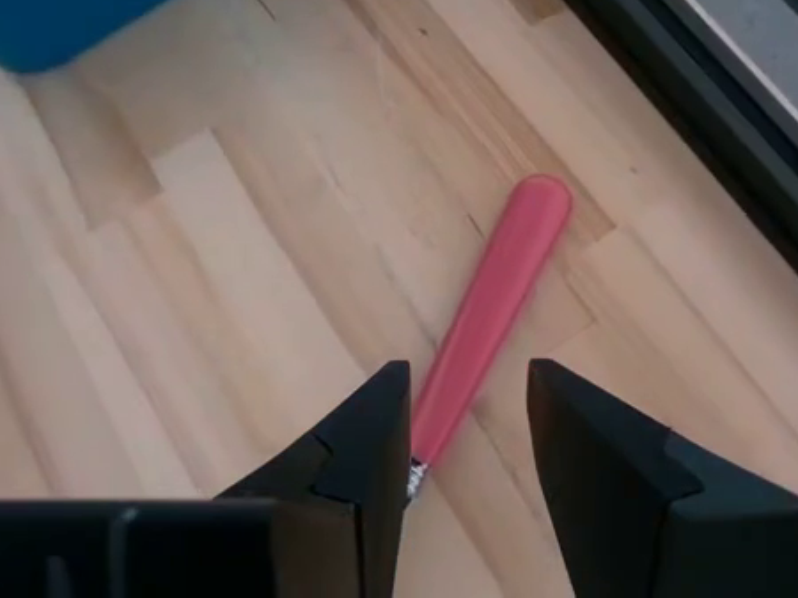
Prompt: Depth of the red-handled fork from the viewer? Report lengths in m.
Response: 0.167 metres

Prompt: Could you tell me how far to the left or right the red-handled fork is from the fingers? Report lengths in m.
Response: right: 0.009 metres

